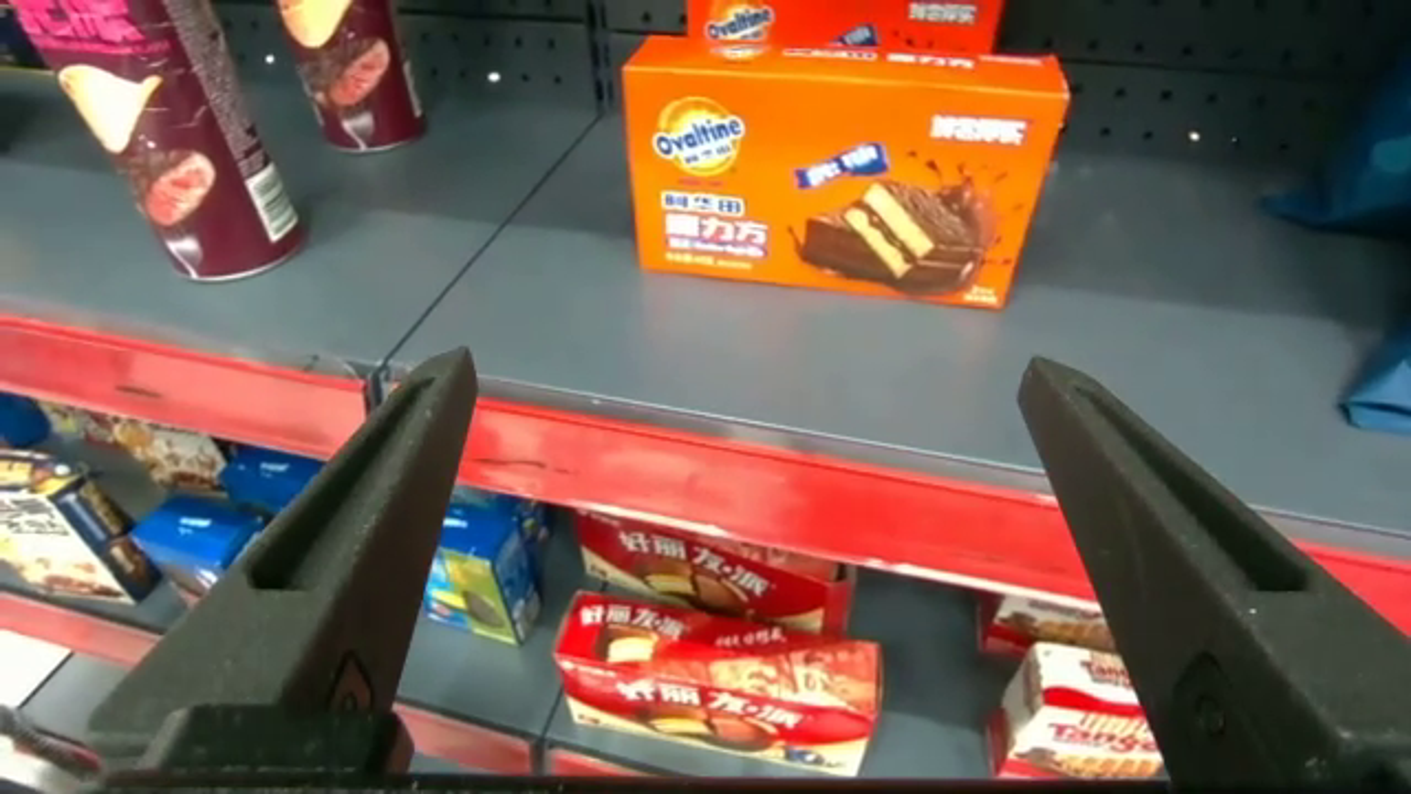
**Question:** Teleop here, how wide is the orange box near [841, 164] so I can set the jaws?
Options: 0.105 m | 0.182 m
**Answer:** 0.105 m

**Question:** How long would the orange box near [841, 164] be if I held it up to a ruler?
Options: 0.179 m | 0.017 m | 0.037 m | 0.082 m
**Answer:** 0.179 m

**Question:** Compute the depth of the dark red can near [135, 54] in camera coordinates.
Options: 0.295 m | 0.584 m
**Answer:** 0.295 m

